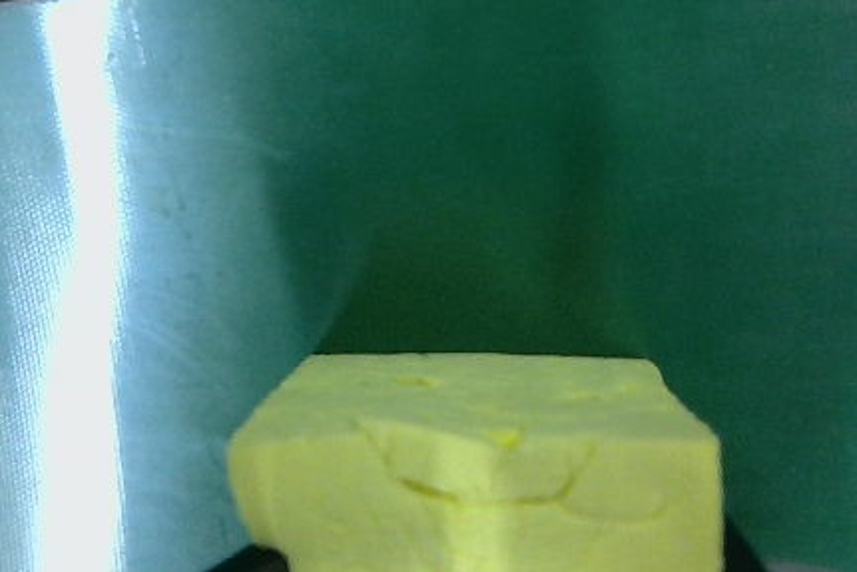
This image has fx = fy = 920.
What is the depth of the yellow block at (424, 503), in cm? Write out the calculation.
True size ≈ 6.4 cm
Opposite edges: (236, 503), (722, 503)
Size in the image = 722 - 236 = 486 px
Depth = focal length · true size / size in the image = 920 · 6.4 / 486 = 12.1 cm
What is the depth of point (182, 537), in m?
0.181
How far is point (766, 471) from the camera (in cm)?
16.2
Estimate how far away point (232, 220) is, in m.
0.171
